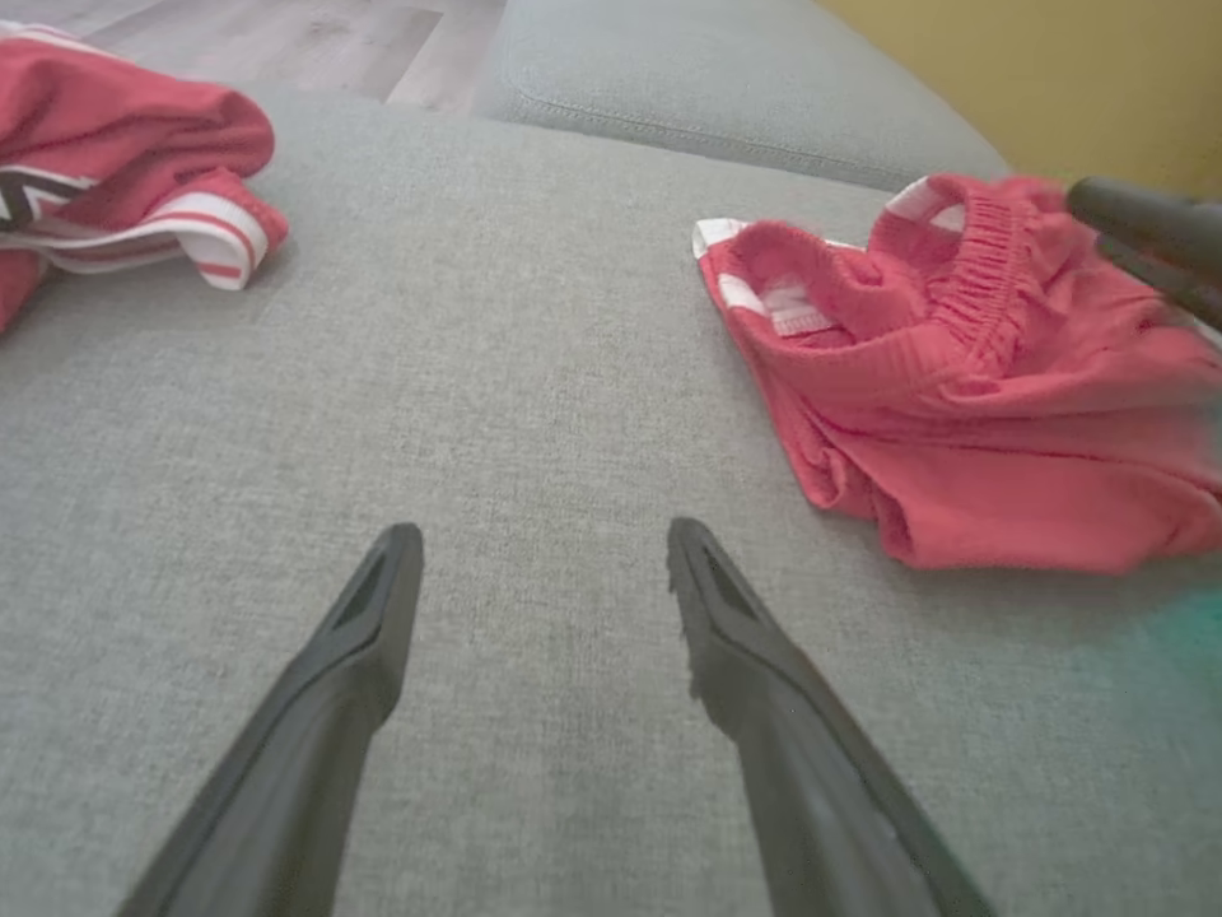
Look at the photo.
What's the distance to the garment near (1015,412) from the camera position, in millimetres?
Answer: ~158 mm
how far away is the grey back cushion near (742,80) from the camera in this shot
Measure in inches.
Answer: ~22.5 in
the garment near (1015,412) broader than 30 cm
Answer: no
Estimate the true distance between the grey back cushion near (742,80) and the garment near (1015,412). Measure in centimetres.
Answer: ~55.2 cm
